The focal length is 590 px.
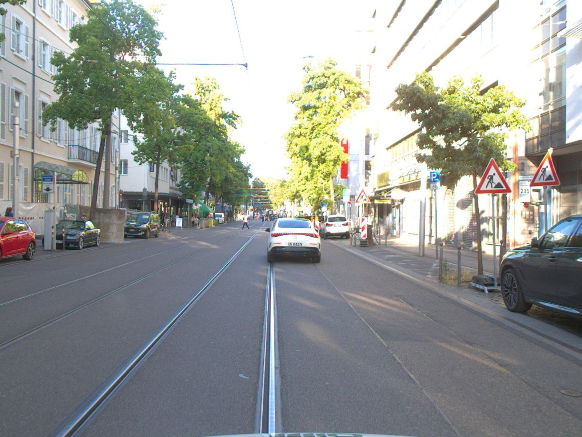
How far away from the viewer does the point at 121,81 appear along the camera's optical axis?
29618 mm

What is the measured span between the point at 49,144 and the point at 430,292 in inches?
1202

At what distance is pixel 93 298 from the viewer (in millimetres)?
10721

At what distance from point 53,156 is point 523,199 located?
1113 inches

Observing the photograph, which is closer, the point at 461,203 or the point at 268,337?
the point at 268,337

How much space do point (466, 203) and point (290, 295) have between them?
790 inches

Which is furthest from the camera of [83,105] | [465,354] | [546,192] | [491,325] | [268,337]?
[83,105]

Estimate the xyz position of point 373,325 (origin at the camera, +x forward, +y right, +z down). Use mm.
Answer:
(8500, 1191, 1464)

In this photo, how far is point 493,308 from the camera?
35.2 feet

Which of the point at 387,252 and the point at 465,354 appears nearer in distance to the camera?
the point at 465,354

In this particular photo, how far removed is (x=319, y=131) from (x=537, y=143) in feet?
98.7

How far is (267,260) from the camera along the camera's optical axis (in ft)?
67.3

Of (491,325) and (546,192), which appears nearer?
(491,325)

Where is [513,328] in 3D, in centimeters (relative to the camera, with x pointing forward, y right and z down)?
(873, 330, 155)

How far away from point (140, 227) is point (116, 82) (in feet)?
42.3

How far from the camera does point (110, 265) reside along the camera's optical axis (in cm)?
1780

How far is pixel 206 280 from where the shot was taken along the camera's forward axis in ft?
45.2

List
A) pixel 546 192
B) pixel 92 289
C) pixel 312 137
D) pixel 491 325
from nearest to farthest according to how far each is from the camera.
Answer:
pixel 491 325 < pixel 92 289 < pixel 546 192 < pixel 312 137

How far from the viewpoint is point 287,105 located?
2032 inches

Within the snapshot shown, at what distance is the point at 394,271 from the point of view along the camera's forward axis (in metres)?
17.6

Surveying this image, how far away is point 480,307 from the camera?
10656mm

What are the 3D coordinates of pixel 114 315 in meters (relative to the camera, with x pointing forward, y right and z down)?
(8.88, -2.68, 1.39)

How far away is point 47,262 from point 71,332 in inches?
514
